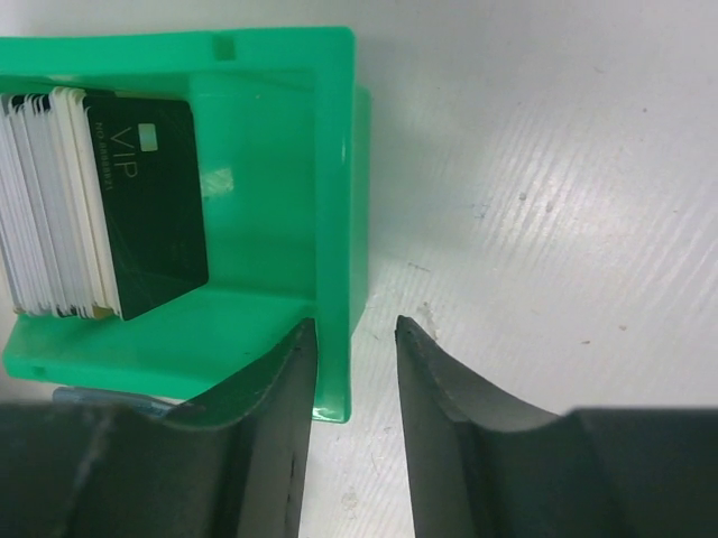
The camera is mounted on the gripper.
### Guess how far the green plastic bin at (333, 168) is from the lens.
12.1cm.

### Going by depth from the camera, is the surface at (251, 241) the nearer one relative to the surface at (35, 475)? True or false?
False.

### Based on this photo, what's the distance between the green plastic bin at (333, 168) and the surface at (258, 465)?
8.1cm.

